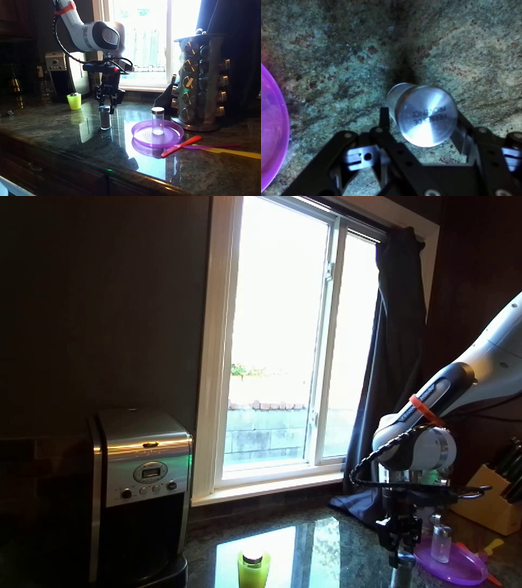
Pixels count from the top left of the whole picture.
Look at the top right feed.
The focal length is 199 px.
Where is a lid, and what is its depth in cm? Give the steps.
Location: (426, 117)
Opposite edges: (399, 129), (454, 101)
Span in the image = sqrt((454 - 399)**2 + (129 - 101)**2) = 62 px
Actual span ~ 4.3 cm
Distance = focal length * actual span / span in the image = 199 * 4.3 / 62 = 13.8 cm
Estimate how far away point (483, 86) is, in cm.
23.5
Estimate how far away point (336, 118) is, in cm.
22.4
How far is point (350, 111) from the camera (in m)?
0.224
